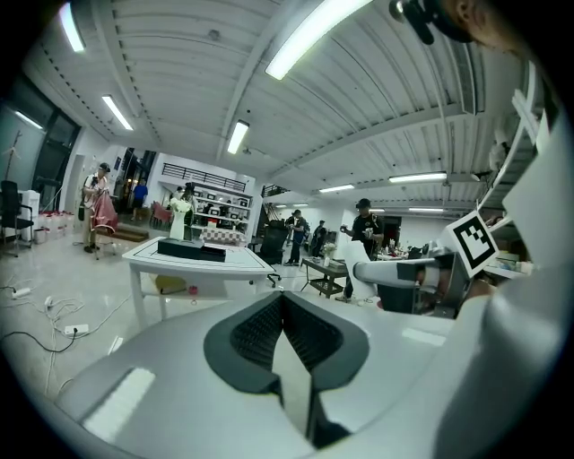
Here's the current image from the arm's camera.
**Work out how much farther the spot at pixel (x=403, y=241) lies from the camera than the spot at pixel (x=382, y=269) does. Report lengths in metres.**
That's about 4.97 metres.

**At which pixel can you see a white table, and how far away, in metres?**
(x=238, y=261), 0.83 metres

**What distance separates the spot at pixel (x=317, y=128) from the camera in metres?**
About 2.13 metres from the camera.

